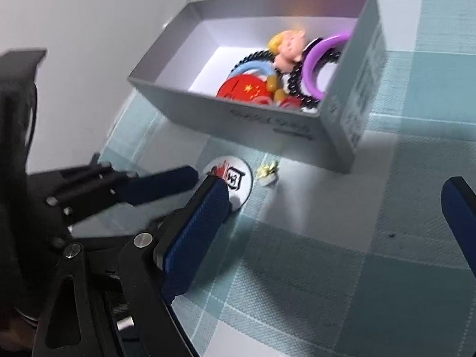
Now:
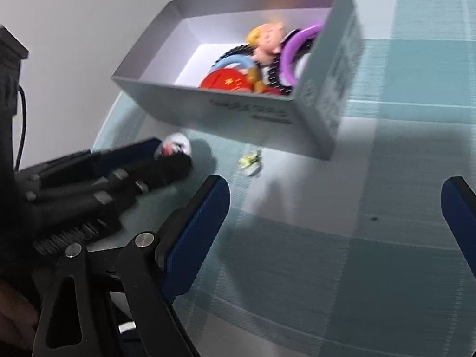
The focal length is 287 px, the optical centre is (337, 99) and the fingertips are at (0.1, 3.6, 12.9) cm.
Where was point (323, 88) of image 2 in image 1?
[347, 103]
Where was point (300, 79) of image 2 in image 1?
[325, 94]
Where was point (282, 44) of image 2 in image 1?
[303, 52]
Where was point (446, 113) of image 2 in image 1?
[468, 131]
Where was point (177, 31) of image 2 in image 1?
[195, 33]
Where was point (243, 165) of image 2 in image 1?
[259, 175]
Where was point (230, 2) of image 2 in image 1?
[251, 7]
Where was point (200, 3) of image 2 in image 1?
[220, 6]
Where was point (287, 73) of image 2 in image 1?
[307, 82]
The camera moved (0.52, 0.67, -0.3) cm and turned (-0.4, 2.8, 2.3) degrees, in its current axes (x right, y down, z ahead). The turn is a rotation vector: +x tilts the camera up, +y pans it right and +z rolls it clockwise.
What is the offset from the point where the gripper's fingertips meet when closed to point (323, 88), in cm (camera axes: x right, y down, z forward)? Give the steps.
Same point in image 1: (347, 103)
Lens distortion: small
With the camera's turn undone = (347, 103) rotated by (0.4, -2.8, -2.3) degrees = (333, 101)
Shift in y = 101 - 88 = 13 px
Pixels from centre = 101 - 99 = 2 px
Depth = (focal length × move down - pixels from centre × move ahead) / shift = (287 × 0.67 - 2 × (-0.3)) / 13 = (192.29 - (-0.6)) / 13 = 192.89 / 13 = 14.8 cm
Right of the camera = (x - centre x) × depth / focal length = (323 - 337) × 14.8 / 287 = -0.7 cm
Down from the camera = (y - centre y) × depth / focal length = (88 - 99) × 14.8 / 287 = -0.6 cm
Offset = (right, down, depth) - fingertips = (-0.7, -0.6, 14.8) - (0.1, 3.6, 12.9) = (-0.8, -4.2, 1.9) cm
Between the fingers? no
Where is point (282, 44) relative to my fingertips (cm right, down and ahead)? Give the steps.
Same point in image 1: (303, 52)
Lens distortion: small
With the camera's turn undone = (303, 52) rotated by (0.4, -2.8, -2.3) degrees = (287, 51)
Shift in y = 51 - 44 = 7 px, too small to triangulate
Depth ≈ 20.6 cm
Right of the camera ≈ -4.1 cm
Down from the camera ≈ -4.1 cm
Offset = (right, down, depth) - fingertips = (-4.1, -4.1, 20.6) - (0.1, 3.6, 12.9) = (-4.2, -7.7, 7.7) cm
Between the fingers? no
